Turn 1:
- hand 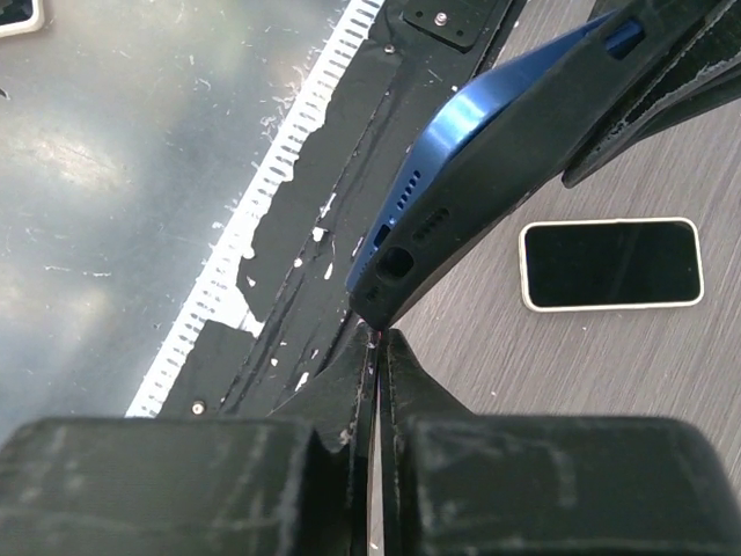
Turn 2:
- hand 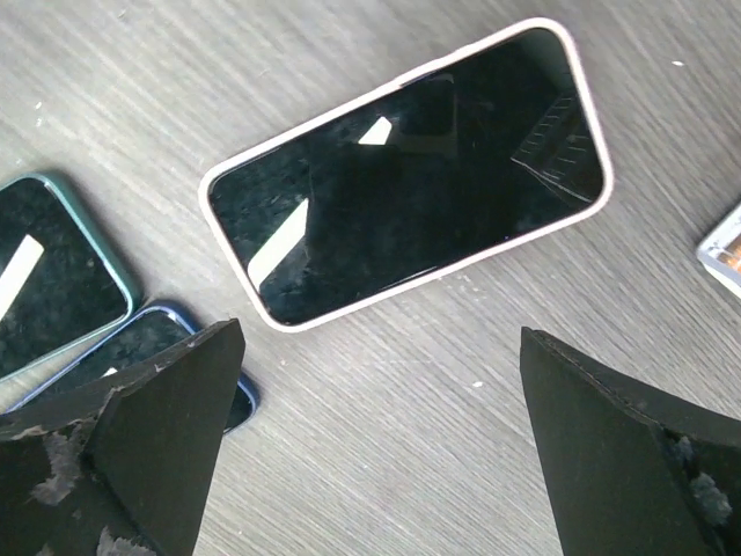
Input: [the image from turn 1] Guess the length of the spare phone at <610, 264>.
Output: 15.3 cm.
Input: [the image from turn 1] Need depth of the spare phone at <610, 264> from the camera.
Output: Around 41.9 cm.
